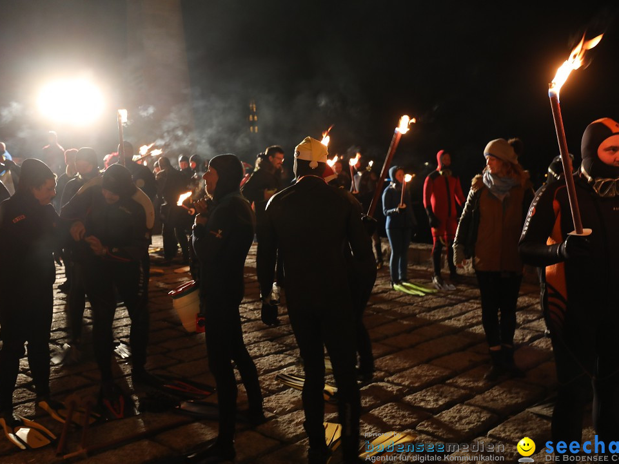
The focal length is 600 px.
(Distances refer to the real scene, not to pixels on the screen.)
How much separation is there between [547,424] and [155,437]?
2.77 meters

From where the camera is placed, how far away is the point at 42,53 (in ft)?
80.4

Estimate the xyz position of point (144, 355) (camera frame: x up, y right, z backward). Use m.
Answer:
(-1.11, -1.49, -5.39)

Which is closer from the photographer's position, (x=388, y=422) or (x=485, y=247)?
(x=388, y=422)

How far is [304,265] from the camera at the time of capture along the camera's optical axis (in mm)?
3653

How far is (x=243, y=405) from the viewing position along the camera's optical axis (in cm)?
474

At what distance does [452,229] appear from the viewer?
8.95m

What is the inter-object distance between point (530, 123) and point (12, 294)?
28.1 meters

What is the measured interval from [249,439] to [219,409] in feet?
1.21

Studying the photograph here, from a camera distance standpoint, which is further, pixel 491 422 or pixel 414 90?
pixel 414 90

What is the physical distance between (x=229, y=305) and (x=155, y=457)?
1.10 m

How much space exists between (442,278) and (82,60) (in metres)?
21.9

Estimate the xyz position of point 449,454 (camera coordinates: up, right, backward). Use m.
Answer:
(-1.42, 0.90, -3.81)

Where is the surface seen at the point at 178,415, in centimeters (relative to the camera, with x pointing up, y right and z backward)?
(-141, -101, -461)

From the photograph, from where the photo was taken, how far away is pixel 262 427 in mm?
4318

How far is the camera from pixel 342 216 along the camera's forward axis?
146 inches

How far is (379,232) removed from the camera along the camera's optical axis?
11.7m

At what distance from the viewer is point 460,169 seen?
30.2 meters

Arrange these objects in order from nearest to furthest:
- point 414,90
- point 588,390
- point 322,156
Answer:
point 588,390 < point 322,156 < point 414,90

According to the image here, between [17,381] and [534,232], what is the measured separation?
467 centimetres

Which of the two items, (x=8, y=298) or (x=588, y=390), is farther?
(x=8, y=298)

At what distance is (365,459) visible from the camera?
375 centimetres

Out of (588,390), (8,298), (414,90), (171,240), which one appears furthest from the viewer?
(414,90)
